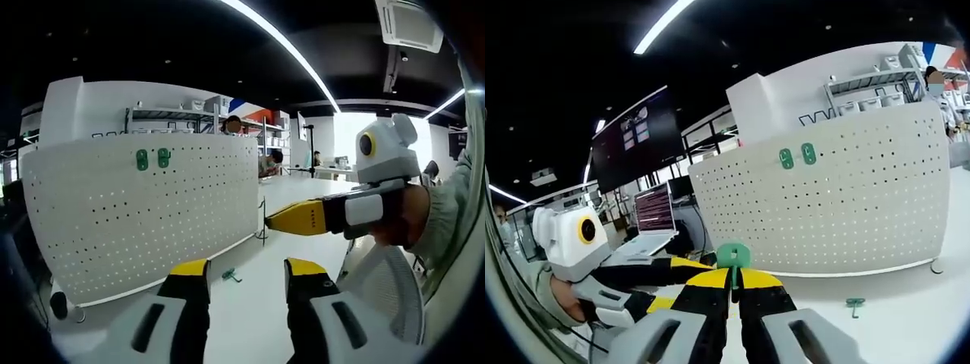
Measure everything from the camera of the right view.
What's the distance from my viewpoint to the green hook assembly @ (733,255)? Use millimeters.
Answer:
about 116 millimeters
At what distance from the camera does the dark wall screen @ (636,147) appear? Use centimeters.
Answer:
about 70.3 centimeters
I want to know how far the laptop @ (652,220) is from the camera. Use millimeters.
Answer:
about 821 millimeters
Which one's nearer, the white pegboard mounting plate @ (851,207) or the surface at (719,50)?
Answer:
the white pegboard mounting plate @ (851,207)
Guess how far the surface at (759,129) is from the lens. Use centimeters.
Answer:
about 273.4 centimeters
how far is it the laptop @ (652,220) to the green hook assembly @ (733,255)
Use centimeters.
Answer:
about 82.2 centimeters
